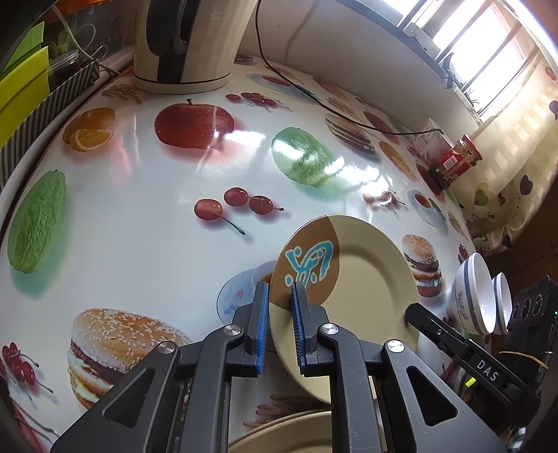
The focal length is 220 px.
Quick one: depth of the point at 123,359? (in centimeters)
Answer:
8.6
Is the beige plate at 366,272 more distant from the camera than 40cm?
Answer:
No.
depth of the printed tablecloth at 140,227
(in centimeters)
Answer:
12.4
Figure out the depth difference between the point at 274,103 and the closer point at 226,180
(in centimeters)
Answer:
8.5
Find the depth of the point at 306,312. (in centimeters)
Answer:
9.1
